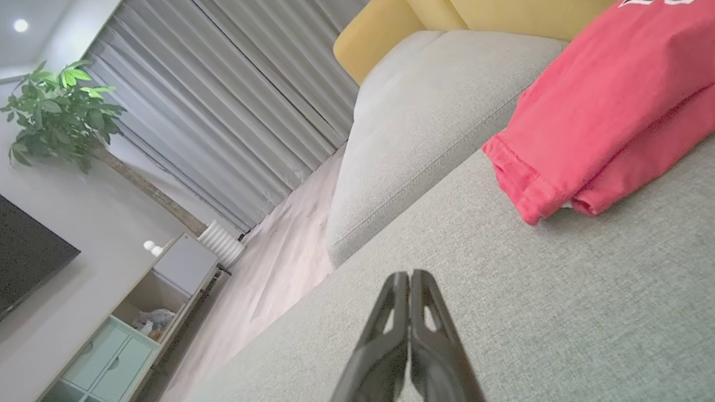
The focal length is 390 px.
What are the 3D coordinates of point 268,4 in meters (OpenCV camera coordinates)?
(-0.718, -1.607, 3.489)

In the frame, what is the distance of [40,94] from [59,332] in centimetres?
173.7

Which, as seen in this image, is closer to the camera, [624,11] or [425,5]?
[624,11]

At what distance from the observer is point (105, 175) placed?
346.9 centimetres

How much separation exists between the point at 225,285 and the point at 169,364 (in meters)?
0.688

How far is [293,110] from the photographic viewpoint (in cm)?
379.4

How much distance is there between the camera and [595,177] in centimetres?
19.9

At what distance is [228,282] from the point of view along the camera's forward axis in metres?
3.105

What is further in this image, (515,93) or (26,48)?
(26,48)

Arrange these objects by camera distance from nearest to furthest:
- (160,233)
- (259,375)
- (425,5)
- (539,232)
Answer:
(539,232), (259,375), (425,5), (160,233)

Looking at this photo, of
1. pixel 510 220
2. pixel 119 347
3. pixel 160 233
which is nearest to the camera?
pixel 510 220

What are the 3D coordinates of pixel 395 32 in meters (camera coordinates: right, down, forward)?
(0.259, -1.104, 2.678)

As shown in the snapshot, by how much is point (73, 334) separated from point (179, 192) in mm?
1878

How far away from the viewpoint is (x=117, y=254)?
298.0cm

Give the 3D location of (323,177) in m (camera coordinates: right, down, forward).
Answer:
(-0.273, -0.188, 3.316)

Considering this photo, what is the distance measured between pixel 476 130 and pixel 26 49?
4304mm

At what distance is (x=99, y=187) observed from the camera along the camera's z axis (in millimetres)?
3321

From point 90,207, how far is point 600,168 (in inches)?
142.23

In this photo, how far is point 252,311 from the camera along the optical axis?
80.75 inches

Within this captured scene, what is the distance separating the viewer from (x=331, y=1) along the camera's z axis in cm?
344.4

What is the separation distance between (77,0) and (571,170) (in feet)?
14.376

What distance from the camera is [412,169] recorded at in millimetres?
640

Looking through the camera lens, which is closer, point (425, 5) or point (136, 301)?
point (425, 5)
